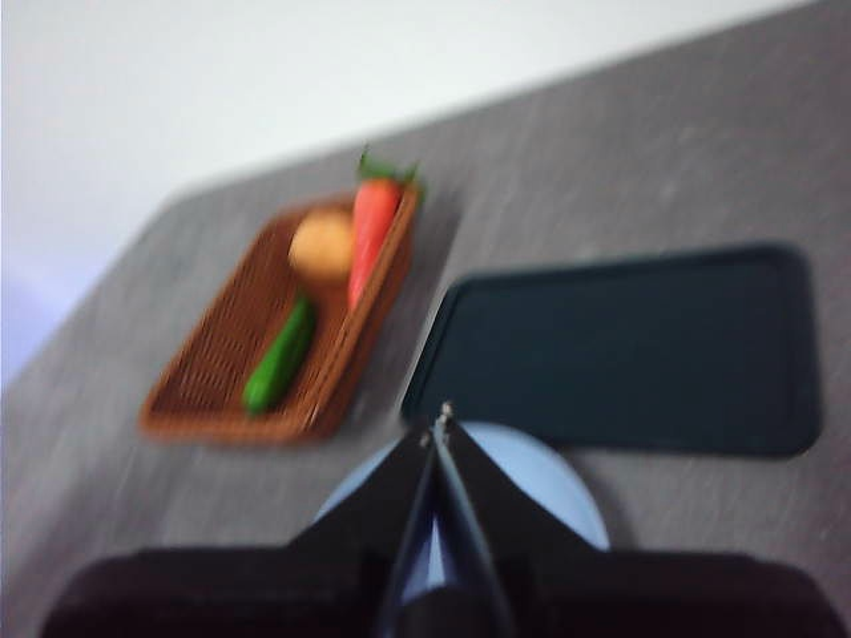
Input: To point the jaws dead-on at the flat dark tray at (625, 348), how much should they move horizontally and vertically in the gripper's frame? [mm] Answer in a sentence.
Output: To center the flat dark tray at (625, 348) on the tool axis, the gripper moves 128 millimetres to the right and 94 millimetres down.
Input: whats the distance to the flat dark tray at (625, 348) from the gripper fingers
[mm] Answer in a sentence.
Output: The distance separating the flat dark tray at (625, 348) from the fingertips is 299 millimetres.
